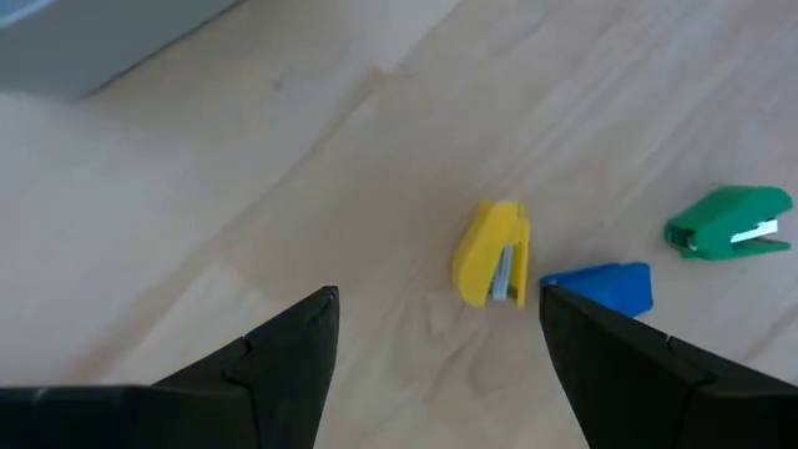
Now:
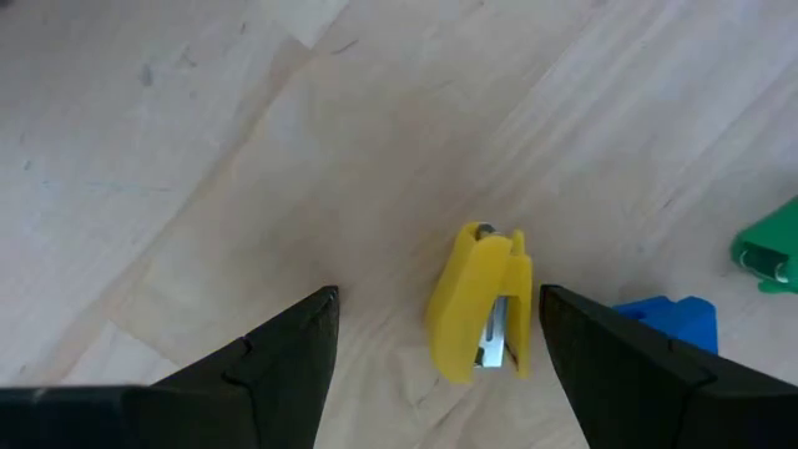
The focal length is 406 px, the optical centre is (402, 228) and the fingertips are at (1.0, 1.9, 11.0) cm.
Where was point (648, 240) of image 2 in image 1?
[607, 219]
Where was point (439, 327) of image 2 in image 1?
[463, 265]
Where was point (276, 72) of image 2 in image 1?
[360, 91]
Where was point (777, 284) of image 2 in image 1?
[691, 252]
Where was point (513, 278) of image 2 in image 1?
[516, 233]
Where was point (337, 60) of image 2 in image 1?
[408, 82]
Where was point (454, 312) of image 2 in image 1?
[476, 253]
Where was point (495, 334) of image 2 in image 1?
[503, 272]
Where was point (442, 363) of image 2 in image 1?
[464, 290]
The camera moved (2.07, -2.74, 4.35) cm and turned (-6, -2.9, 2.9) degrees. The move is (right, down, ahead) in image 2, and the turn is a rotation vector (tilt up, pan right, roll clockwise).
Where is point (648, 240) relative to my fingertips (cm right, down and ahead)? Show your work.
Same point in image 1: (607, 219)
Lens distortion: small
Without the rotation = (607, 219) rotated by (6, 2.9, -2.9) degrees = (634, 164)
Shift in y = 164 - 240 = -76 px
Pixels from centre = 164 - 228 = -64 px
Depth = (focal length * move down - pixels from centre * move ahead) / shift = (406 * (-2.74) - (-64) * 4.35) / (-76) = (-1112.44 - (-278.4)) / (-76) = -834.04 / (-76) = 11.0 cm
Right of the camera = (x - centre x) * depth / focal length = (648 - 402) * 11.0 / 406 = 6.7 cm
Down from the camera = (y - centre y) * depth / focal length = (240 - 228) * 11.0 / 406 = 0.3 cm
Offset = (right, down, depth) - fingertips = (6.7, 0.3, 11.0) - (1.0, 1.9, 11.0) = (5.7, -1.6, 0.0) cm
If I closed now, would that point be between the fingertips? no
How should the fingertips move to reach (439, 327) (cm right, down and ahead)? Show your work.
Same point in image 1: (463, 265)
Lens distortion: small
Without the rotation = (463, 265) rotated by (6, 2.9, -2.9) degrees = (485, 219)
Shift in y = 219 - 327 = -108 px
Pixels from centre = 219 - 228 = -9 px
Depth = (focal length * move down - pixels from centre * move ahead) / shift = (406 * (-2.74) - (-9) * 4.35) / (-108) = (-1112.44 - (-39.15)) / (-108) = -1073.29 / (-108) = 9.9 cm
Right of the camera = (x - centre x) * depth / focal length = (439 - 402) * 9.9 / 406 = 0.9 cm
Down from the camera = (y - centre y) * depth / focal length = (327 - 228) * 9.9 / 406 = 2.4 cm
Offset = (right, down, depth) - fingertips = (0.9, 2.4, 9.9) - (1.0, 1.9, 11.0) = (-0.1, 0.5, -1.1) cm
If I closed now, would that point be between the fingertips? yes
